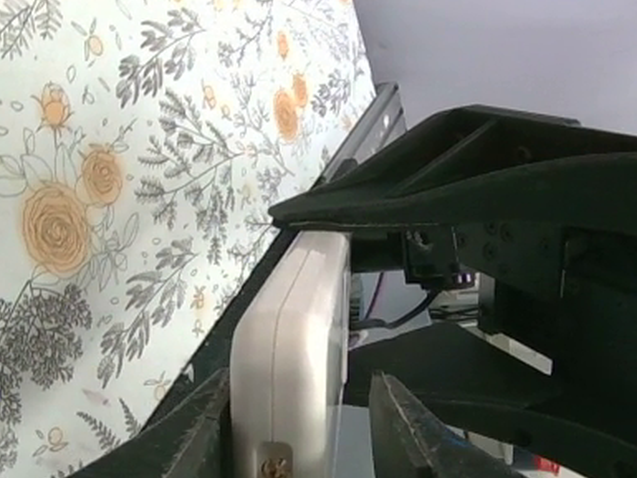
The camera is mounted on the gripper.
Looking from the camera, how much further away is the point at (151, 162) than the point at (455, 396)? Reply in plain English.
The point at (151, 162) is farther by 14.5 centimetres.
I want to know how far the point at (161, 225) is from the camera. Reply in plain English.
Depth: 35.7 centimetres.
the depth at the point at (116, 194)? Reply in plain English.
About 32.7 centimetres from the camera.
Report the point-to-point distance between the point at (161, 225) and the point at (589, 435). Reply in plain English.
I'd say 24.5 centimetres.
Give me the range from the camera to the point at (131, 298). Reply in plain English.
I'd say 32.8 centimetres.
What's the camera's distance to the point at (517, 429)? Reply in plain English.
The camera is 20.5 centimetres from the point at (517, 429).
